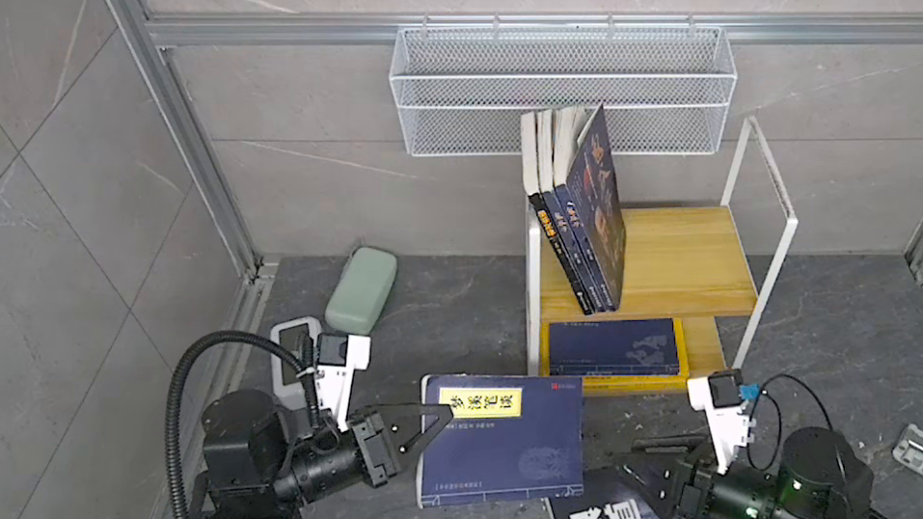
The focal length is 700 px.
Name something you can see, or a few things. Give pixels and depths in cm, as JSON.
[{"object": "black upright book on shelf", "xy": [529, 135], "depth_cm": 79.1}]
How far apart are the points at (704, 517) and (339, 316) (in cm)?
68.0
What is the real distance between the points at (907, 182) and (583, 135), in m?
0.68
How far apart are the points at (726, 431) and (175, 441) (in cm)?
46.4
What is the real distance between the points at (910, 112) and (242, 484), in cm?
102.0
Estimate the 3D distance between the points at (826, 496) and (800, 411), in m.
0.50
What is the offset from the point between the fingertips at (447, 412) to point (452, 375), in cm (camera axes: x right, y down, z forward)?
0.6, -3.7, 0.0
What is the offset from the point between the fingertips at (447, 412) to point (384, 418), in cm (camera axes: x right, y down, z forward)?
-5.1, -0.1, -5.1
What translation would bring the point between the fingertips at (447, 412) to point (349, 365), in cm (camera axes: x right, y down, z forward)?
-8.3, -5.1, -5.3
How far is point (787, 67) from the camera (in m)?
1.01
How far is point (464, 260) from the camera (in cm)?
123.6
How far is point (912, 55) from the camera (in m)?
0.99
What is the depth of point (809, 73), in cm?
101.8
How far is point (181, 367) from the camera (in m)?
0.55
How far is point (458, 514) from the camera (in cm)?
93.6
